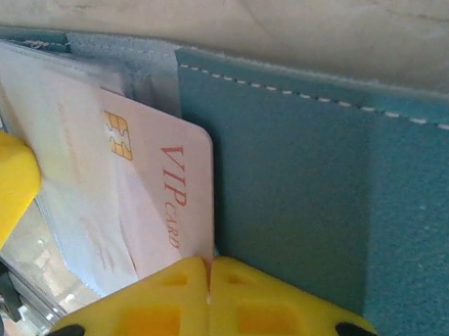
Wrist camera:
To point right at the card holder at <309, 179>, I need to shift 1.7 cm right and 3.5 cm up.
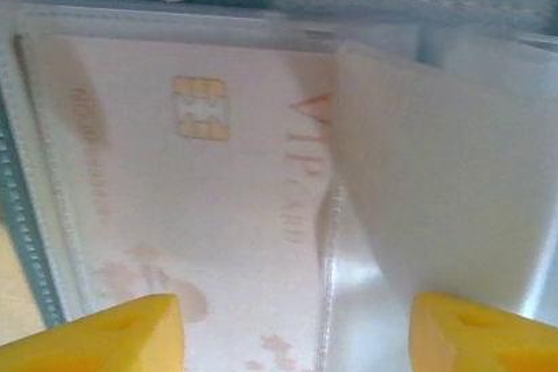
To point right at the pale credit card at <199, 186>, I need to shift 1.7 cm left and 1.9 cm up.
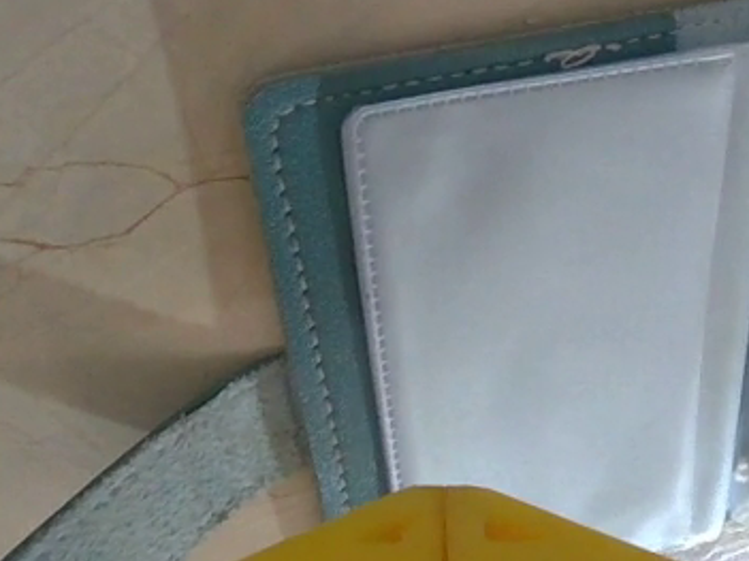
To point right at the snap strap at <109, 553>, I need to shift 4.2 cm left and 1.2 cm down.
